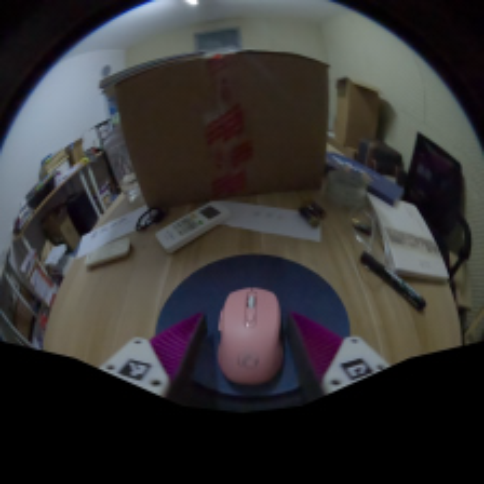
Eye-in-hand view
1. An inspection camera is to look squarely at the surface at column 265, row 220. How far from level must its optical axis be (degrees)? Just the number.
89
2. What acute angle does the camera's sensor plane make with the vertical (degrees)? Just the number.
44
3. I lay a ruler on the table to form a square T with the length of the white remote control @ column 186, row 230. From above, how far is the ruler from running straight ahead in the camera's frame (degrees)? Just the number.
41
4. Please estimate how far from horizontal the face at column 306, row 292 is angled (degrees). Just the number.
1
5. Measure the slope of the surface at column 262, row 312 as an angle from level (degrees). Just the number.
17
